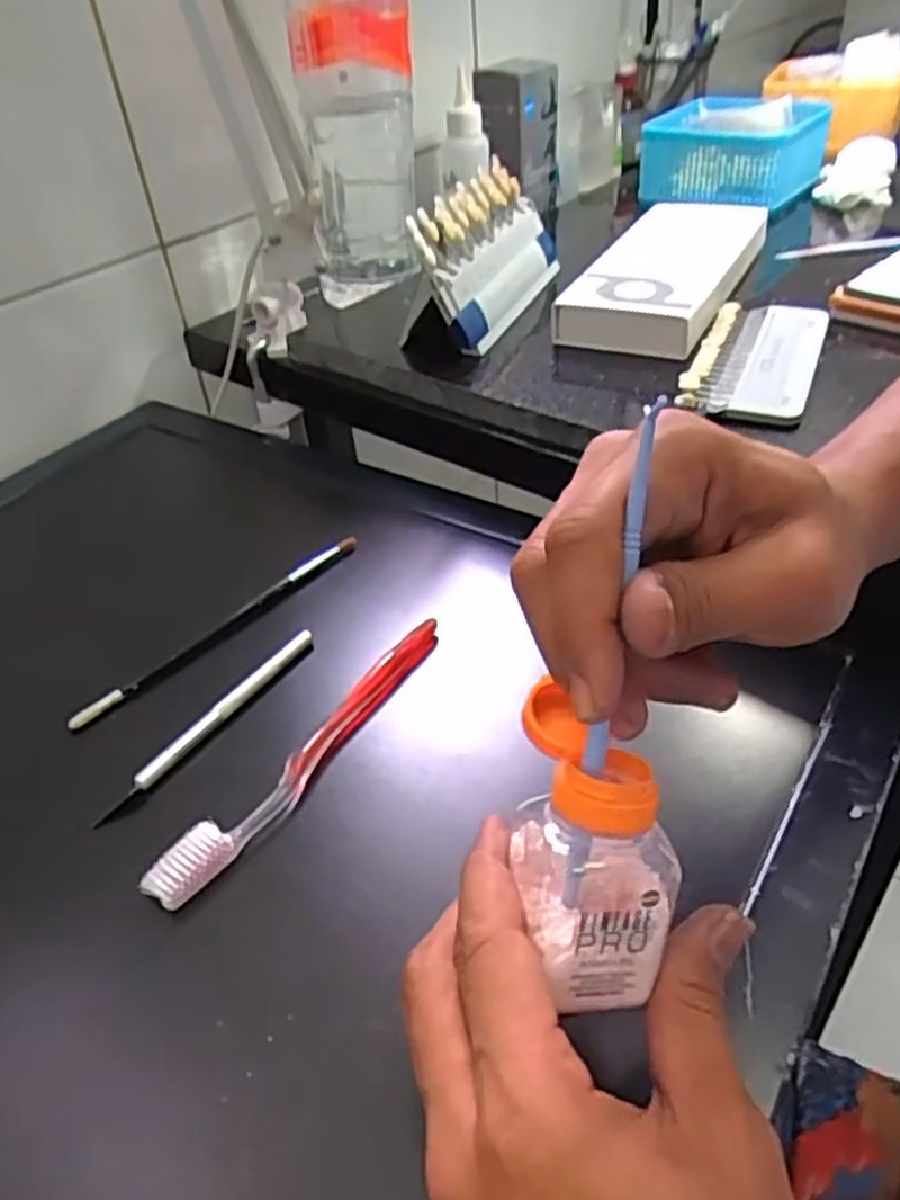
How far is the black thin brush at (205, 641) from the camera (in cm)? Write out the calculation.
Edges: (68, 731), (355, 541)
Real span across the line of sight ≈ 19.0 cm
Span in the image = √((355 − 68)² + (731 − 541)²) = 344 px
Focal length ≈ 830 px
Distance = focal length × real span ÷ span in the image = 830 × 19.0 ÷ 344 = 45.8 cm
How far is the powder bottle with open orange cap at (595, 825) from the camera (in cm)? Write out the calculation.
Edges: (541, 678), (637, 1007)
Real span across the line of sight ≈ 10.7 cm
Span in the image = √((637 − 541)² + (1007 − 678)²) = 343 px
Distance = focal length × real span ÷ span in the image = 830 × 10.7 ÷ 343 = 25.9 cm
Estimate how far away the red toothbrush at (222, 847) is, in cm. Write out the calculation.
Edges: (149, 897), (437, 639)
Real span across the line of sight ≈ 18.0 cm
Span in the image = √((437 − 149)² + (897 − 639)²) = 387 px
Distance = focal length × real span ÷ span in the image = 830 × 18.0 ÷ 387 = 38.6 cm
